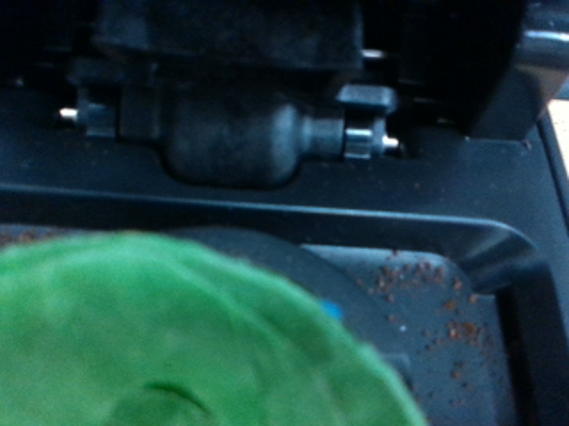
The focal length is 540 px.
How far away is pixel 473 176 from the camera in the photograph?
95 millimetres

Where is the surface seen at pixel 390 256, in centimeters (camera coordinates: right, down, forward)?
(1.7, 0.8, 9.6)

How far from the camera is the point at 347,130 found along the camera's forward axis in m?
0.095

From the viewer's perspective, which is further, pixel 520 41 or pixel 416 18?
pixel 416 18

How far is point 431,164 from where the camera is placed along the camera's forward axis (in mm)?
96

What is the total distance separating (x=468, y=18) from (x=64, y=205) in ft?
0.248

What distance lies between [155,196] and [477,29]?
61 mm

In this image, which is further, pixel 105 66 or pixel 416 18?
pixel 416 18

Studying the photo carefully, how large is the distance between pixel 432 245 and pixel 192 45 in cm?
5.4

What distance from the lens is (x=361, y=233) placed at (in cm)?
9.3

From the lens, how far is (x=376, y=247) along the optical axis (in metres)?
0.096

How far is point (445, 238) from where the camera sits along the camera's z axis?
0.094 meters

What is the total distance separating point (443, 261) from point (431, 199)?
12 mm

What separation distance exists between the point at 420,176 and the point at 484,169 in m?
0.012

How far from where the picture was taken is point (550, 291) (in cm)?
8.6

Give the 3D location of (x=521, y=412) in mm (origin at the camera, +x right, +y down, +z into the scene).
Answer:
(35, 31, 85)

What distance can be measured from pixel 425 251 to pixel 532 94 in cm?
3.2

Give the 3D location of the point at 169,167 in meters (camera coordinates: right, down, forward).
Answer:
(-0.020, -0.007, 0.090)

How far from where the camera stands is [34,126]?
9.1cm

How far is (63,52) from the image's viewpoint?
0.100 m
